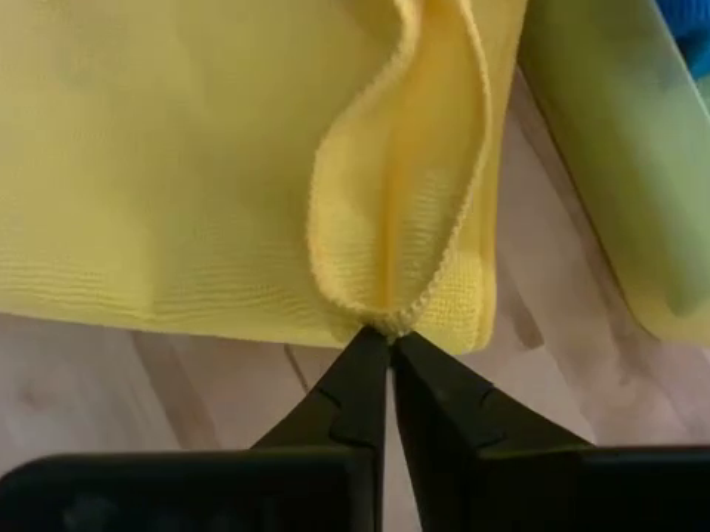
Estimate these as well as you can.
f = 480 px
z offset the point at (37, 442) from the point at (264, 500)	11.6 cm
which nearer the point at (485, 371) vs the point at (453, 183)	the point at (453, 183)
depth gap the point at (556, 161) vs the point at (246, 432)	3.3 cm
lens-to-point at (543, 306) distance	18.6 cm
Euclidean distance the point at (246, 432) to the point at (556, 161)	15.8 cm
